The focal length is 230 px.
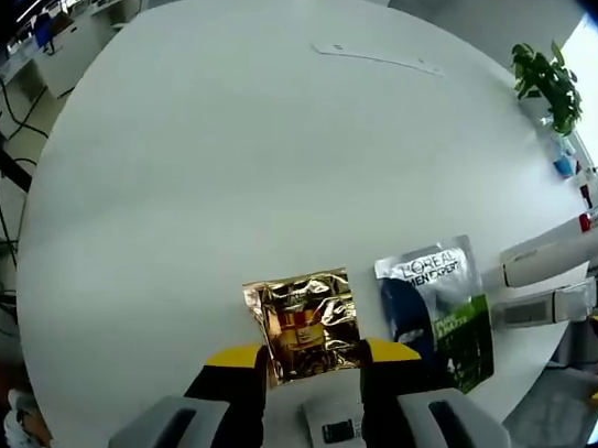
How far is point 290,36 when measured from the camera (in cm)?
29.7

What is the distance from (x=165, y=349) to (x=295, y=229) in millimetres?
133

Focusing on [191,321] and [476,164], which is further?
[476,164]

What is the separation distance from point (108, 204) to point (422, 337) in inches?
11.53

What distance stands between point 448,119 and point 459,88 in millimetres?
180

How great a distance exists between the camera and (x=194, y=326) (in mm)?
138

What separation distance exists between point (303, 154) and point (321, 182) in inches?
1.23

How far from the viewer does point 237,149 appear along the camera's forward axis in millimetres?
194

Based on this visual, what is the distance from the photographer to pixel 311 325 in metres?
0.118

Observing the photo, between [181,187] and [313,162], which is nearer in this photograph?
[181,187]

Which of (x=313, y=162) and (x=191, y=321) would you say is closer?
(x=191, y=321)

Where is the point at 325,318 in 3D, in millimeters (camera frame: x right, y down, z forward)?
(15, 52, 120)

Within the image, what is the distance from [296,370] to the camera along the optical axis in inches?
4.29

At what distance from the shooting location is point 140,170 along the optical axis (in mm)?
175

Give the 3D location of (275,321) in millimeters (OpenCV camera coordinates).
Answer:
(-13, 53, 118)

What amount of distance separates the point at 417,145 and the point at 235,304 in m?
0.244

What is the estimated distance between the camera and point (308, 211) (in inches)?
7.08

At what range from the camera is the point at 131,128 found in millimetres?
192

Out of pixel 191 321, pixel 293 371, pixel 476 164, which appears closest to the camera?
pixel 293 371

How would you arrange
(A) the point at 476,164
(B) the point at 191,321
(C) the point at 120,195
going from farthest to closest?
(A) the point at 476,164
(C) the point at 120,195
(B) the point at 191,321

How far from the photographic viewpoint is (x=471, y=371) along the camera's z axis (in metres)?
0.141

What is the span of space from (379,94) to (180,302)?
31.5 centimetres

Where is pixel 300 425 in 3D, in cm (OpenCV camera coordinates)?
(0.1, 14.3, 12.0)
